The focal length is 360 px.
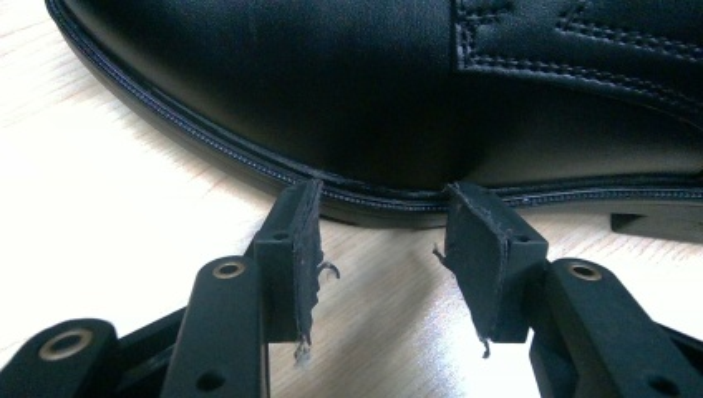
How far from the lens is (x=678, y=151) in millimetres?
97

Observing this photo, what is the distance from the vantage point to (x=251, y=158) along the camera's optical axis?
0.100 metres

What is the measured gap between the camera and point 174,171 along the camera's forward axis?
129 mm

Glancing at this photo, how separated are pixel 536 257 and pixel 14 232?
152mm

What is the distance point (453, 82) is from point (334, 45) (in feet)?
0.108

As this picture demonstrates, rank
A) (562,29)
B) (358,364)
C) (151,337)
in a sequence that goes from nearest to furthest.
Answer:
(151,337), (562,29), (358,364)

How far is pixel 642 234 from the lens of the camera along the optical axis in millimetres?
131

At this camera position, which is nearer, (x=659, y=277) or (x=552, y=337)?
(x=552, y=337)

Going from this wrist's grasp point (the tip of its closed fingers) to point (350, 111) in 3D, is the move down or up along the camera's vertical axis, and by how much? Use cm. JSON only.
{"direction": "up", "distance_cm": 3.3}

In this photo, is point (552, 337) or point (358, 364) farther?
point (358, 364)

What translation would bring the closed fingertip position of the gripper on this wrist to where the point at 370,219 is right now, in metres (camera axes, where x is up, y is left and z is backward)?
(0.001, 0.004, -0.001)

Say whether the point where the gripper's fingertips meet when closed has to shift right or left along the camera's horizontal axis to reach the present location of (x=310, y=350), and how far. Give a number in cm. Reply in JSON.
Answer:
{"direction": "left", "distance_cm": 2.2}

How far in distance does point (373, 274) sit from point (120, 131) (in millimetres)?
108

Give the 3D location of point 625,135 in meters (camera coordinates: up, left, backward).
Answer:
(0.017, -0.074, -0.096)

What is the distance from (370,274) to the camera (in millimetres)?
120

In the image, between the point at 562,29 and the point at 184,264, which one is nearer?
the point at 562,29

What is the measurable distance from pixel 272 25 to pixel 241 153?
36 mm

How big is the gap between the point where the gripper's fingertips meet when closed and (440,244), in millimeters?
21

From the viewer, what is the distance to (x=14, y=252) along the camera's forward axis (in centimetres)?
11.3

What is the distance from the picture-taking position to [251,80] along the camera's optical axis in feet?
0.344

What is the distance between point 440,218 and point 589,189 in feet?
0.132

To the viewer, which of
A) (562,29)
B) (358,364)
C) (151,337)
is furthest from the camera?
(358,364)

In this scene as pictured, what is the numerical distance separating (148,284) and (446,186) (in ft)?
0.311

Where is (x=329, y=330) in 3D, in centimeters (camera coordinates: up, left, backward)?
(-4.0, 0.7, -11.1)

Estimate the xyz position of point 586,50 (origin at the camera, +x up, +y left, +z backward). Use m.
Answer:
(0.035, -0.056, -0.085)

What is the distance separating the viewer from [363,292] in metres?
0.117

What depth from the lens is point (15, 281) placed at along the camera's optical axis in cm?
10.9
